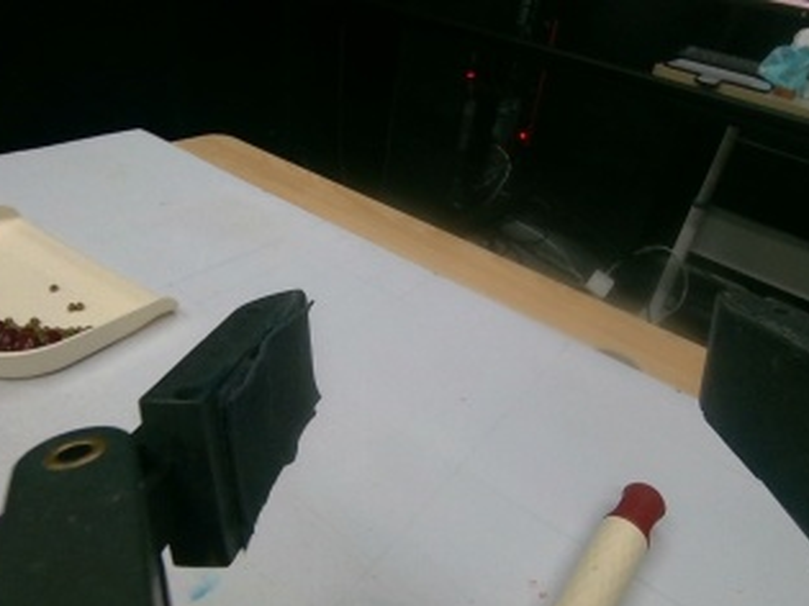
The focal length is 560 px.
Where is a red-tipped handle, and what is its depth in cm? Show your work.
Location: (607, 550)
Opposite edges: (589, 544), (636, 570)
Size in the image = sqrt((636 - 589)**2 + (570 - 544)**2) = 54 px
Real size ~ 2.2 cm
Depth = focal length * real size / size in the image = 560 * 2.2 / 54 = 22.8 cm
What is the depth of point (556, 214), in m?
2.002
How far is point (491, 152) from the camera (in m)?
1.917
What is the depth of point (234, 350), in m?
0.077
